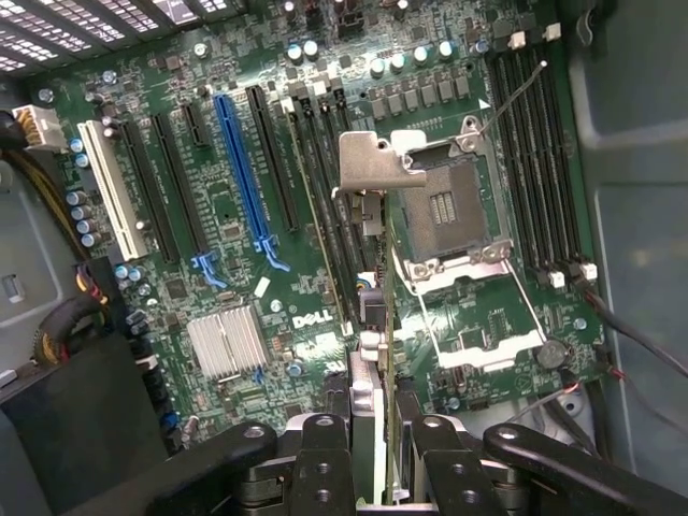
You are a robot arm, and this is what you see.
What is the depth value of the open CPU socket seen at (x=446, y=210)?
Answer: Approx. 11 inches.
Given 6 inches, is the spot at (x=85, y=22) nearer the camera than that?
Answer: No.
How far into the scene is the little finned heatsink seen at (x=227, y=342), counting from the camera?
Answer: Approx. 11 inches.
